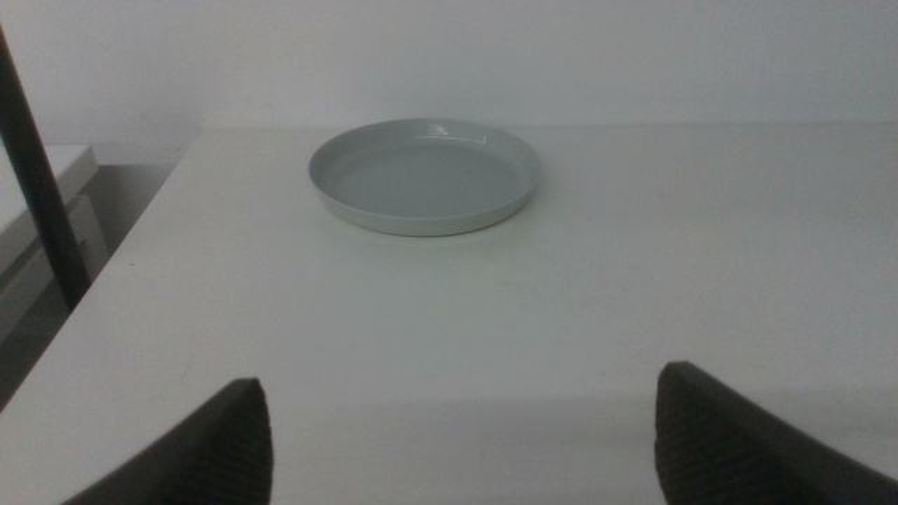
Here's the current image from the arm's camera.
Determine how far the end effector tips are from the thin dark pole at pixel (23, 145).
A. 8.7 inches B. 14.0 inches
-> B
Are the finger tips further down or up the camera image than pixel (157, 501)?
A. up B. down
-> A
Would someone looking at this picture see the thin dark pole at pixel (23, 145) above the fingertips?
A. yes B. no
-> A
